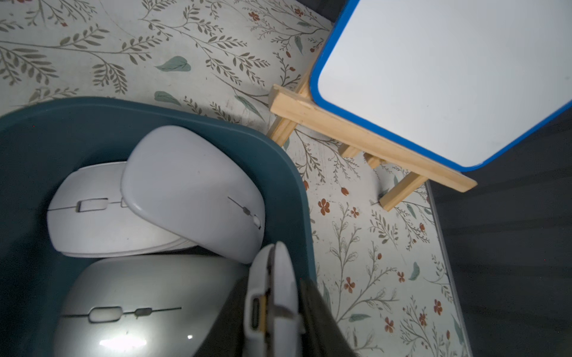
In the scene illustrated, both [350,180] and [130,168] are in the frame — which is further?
[350,180]

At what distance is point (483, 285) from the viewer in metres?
0.321

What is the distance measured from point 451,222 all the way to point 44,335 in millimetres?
504

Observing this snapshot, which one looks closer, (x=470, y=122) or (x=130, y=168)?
(x=130, y=168)

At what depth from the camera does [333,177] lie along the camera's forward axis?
253 millimetres

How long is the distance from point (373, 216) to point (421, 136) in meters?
0.121

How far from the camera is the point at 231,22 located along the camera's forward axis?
9.83 inches

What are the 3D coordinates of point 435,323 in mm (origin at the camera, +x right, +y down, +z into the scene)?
(183, 166, 257)

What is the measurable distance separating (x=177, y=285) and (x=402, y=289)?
251 millimetres

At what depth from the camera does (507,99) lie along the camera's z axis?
15.0 centimetres

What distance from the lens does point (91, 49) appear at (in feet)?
0.541

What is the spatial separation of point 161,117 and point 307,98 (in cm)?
9.9

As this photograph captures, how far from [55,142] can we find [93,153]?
0.021 meters

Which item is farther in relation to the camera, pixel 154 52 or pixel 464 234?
pixel 464 234

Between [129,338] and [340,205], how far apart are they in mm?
209

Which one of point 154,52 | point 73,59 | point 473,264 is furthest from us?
point 473,264

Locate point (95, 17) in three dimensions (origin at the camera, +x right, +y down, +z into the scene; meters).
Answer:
(-0.175, -0.138, 0.174)

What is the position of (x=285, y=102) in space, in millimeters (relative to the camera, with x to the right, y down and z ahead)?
(0, -47, 131)

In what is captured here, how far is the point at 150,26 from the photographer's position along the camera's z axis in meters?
0.197

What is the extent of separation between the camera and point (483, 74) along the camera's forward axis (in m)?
0.135

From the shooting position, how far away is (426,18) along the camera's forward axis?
0.110 meters

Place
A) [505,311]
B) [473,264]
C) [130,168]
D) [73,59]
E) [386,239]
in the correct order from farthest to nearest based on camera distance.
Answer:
[473,264] → [505,311] → [386,239] → [73,59] → [130,168]

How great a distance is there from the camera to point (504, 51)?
0.416 feet
